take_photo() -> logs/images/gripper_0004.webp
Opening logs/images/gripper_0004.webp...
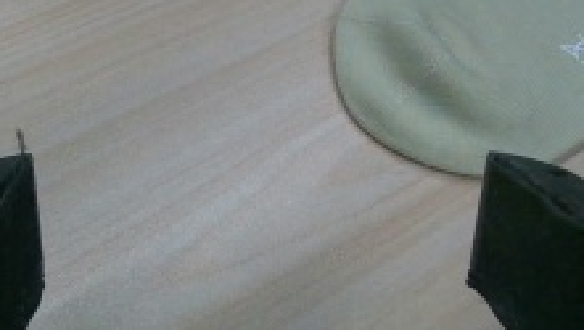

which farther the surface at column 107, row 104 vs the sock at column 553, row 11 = sock at column 553, row 11
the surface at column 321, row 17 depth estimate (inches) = 7.0
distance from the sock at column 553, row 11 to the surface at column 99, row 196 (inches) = 6.5
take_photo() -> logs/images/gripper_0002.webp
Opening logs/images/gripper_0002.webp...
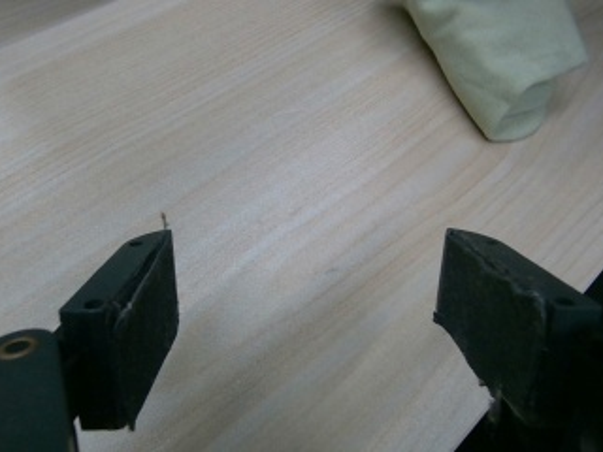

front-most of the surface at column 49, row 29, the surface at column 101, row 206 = surface at column 101, row 206
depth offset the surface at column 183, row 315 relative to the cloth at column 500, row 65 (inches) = -1.7
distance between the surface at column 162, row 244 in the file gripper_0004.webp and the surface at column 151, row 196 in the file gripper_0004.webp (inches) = 0.5
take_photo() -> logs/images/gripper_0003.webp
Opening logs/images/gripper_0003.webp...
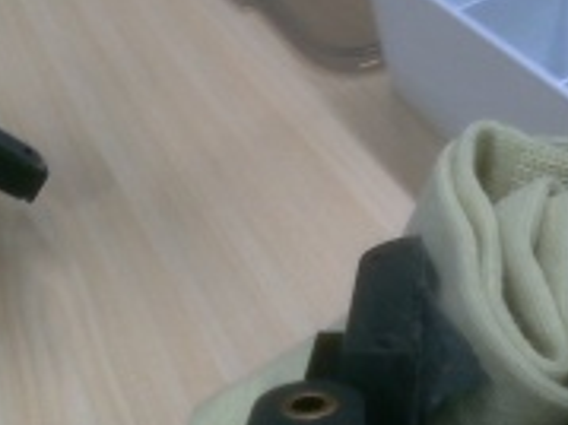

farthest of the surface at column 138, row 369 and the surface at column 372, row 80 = surface at column 372, row 80
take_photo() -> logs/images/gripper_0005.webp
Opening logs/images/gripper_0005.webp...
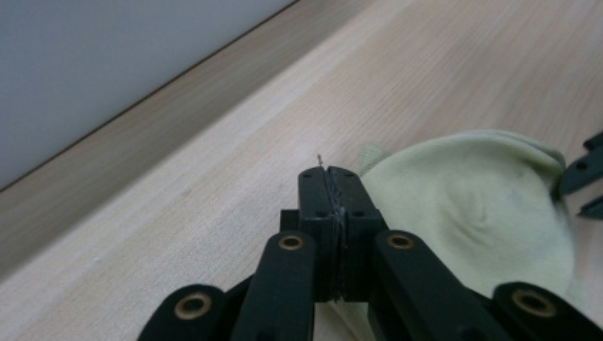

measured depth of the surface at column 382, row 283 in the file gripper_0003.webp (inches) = 3.4
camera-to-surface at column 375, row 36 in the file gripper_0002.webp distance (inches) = 7.2
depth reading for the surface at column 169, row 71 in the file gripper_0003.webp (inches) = 14.9
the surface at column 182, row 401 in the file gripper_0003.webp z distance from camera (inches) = 9.5
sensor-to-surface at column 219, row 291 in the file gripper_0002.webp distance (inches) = 4.9
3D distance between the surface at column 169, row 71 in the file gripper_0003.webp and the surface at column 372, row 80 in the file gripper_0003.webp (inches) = 4.3
